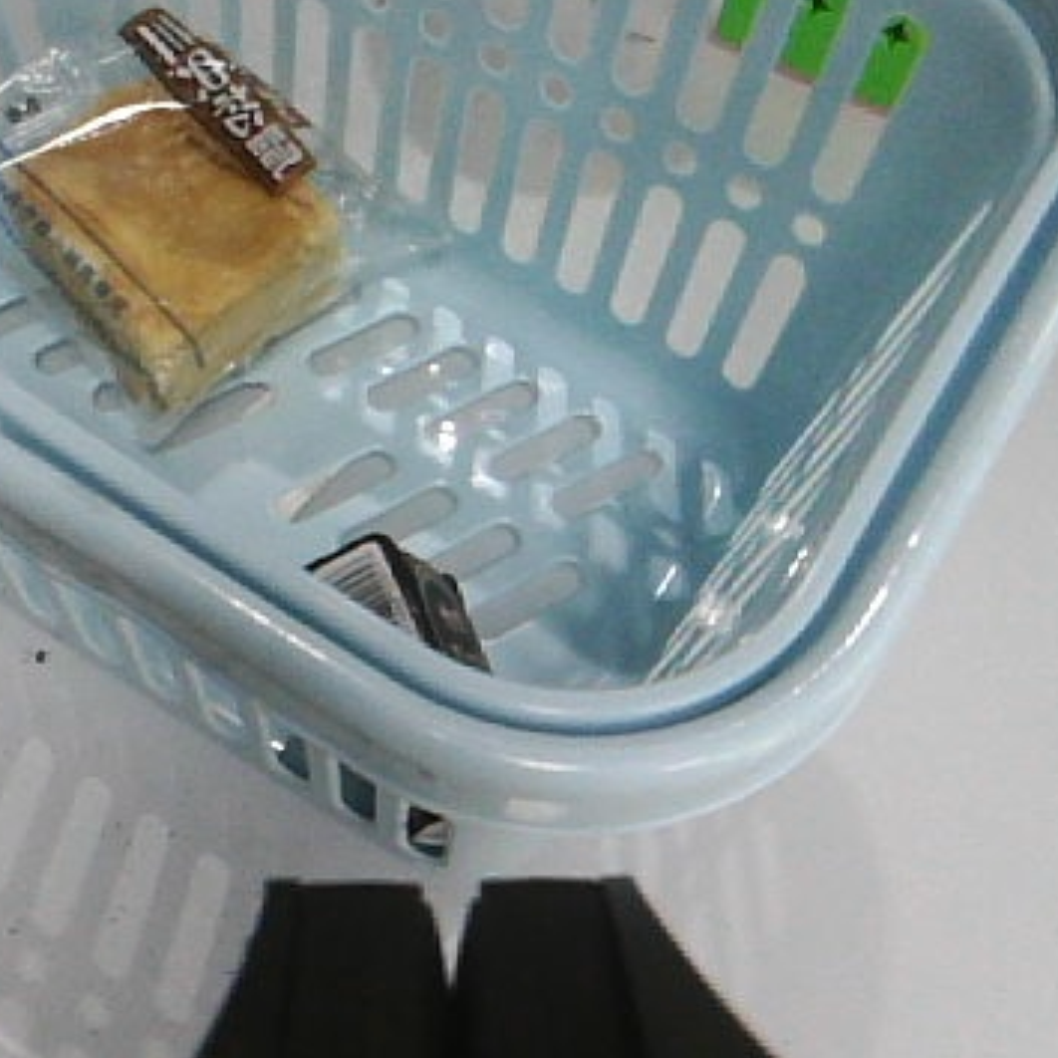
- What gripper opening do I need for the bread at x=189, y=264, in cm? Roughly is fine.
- About 6 cm
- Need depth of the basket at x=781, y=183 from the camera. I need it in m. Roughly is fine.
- About 0.37 m
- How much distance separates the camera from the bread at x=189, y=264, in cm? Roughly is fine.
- About 41 cm
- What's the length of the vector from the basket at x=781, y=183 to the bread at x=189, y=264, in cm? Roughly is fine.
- About 16 cm
